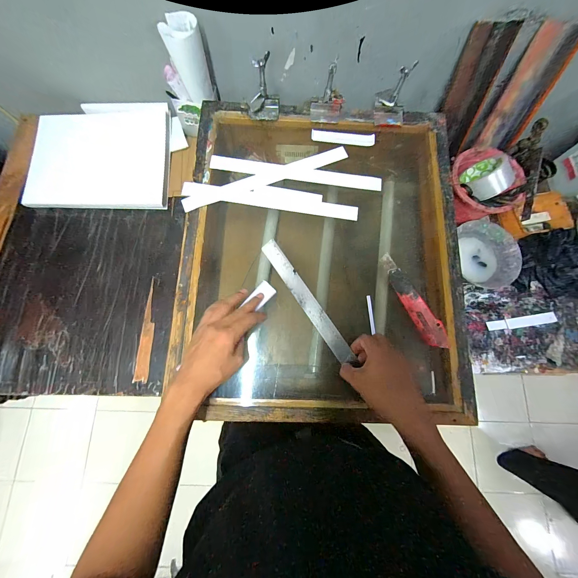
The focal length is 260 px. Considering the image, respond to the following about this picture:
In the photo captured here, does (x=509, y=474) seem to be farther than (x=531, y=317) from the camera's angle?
Yes

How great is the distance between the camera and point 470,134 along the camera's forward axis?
61.5 centimetres

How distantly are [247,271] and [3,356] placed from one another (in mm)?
547

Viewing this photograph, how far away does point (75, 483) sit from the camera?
3.871 ft

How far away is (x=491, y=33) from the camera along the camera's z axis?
46.3cm

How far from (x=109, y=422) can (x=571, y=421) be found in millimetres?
2278

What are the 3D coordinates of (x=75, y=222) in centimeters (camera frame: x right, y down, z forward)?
(-51.7, -16.2, 62.8)

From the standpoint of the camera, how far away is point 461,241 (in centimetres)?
60.3

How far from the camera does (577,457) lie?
1.19m

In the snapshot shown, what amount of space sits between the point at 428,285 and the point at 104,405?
152.1 centimetres

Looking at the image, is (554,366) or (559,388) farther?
(559,388)

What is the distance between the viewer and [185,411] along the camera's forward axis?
12.90 inches

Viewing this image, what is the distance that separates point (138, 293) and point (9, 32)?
733mm

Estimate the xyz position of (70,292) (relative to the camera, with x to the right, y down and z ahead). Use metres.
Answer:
(-0.497, 0.007, 0.590)

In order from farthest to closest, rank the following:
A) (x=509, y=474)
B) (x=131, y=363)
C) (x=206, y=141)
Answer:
(x=509, y=474), (x=131, y=363), (x=206, y=141)

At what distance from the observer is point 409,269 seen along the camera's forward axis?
58.0 cm

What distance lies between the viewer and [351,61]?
0.54 metres

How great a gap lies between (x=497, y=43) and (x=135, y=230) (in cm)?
83.7

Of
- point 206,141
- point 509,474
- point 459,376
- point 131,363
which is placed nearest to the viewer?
point 459,376

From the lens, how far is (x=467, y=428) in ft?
4.12

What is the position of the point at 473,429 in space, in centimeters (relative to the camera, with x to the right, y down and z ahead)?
(91.1, 69.8, 128.2)

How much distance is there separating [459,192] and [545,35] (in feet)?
0.96

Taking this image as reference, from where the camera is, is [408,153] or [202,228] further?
[408,153]
